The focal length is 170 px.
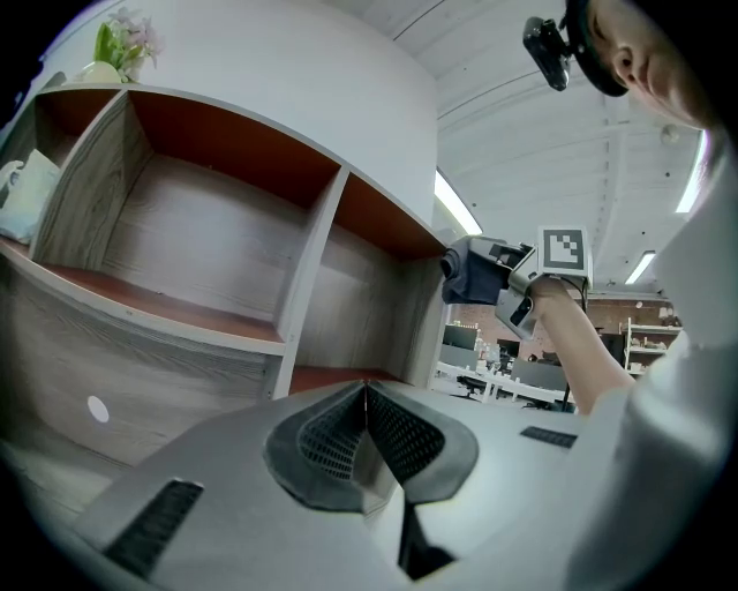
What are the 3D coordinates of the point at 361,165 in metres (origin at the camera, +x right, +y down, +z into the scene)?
(-0.006, -0.298, 0.341)

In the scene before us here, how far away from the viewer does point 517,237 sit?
2128 millimetres

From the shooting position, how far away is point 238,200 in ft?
0.699

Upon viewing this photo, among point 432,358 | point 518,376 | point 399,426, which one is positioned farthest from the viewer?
point 518,376

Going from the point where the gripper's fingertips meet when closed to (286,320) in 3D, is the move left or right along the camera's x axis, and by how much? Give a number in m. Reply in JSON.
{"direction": "left", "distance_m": 0.087}

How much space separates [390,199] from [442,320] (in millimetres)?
224

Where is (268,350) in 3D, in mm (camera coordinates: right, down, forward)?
(-84, 47, 137)

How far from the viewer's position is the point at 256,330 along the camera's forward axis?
16.7 centimetres

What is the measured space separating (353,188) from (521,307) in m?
0.281

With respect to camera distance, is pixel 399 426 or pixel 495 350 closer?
pixel 399 426

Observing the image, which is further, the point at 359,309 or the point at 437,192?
the point at 437,192

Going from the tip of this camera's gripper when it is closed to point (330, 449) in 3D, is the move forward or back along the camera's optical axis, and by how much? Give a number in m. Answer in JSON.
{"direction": "back", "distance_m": 0.041}

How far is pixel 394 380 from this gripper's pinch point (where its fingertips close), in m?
0.246

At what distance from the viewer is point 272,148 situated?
0.496 feet

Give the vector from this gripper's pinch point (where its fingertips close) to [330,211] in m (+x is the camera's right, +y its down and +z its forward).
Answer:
(-0.043, -0.141, 0.058)

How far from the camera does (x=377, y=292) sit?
37.6 cm

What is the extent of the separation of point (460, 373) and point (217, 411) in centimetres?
225.9

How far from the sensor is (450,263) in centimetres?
27.3

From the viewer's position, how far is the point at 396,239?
0.322 metres

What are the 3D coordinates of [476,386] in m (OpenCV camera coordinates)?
(1.778, 1.419, 2.284)

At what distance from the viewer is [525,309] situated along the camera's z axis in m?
0.191

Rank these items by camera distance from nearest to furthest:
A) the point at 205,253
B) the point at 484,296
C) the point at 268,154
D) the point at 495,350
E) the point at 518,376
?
the point at 268,154
the point at 205,253
the point at 484,296
the point at 518,376
the point at 495,350

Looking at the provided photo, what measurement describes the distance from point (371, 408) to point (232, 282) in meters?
0.249

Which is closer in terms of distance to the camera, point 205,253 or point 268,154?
point 268,154

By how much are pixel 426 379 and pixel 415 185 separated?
510mm

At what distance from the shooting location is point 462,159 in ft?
4.406

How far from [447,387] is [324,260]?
353.0cm
